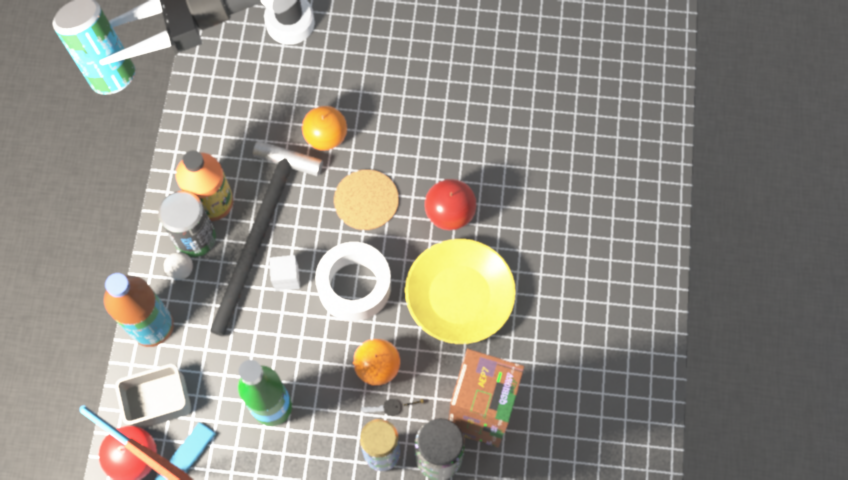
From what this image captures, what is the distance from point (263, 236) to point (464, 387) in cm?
45.7

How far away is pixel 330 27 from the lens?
189.2cm

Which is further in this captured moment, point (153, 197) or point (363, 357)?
point (153, 197)

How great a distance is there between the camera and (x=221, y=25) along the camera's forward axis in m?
1.893

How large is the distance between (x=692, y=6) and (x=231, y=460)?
1078 mm

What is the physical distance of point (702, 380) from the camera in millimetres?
2449

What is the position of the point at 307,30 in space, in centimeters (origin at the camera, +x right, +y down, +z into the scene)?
(-19.6, -35.2, 186.4)

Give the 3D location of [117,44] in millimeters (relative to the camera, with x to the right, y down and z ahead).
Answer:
(-417, -266, 1506)

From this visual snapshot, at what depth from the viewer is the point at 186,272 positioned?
1.709 meters

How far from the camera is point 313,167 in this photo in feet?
5.825

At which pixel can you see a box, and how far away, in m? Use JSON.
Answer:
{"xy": [485, 396], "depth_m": 1.465}

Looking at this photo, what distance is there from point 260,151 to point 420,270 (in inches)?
12.84

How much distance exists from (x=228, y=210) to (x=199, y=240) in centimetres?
9.6

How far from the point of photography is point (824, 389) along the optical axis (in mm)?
2443

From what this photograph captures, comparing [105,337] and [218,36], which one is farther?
[105,337]

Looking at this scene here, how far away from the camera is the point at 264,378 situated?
148.1 cm

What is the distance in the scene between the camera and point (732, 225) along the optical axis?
2575 millimetres

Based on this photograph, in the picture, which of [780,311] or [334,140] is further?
[780,311]
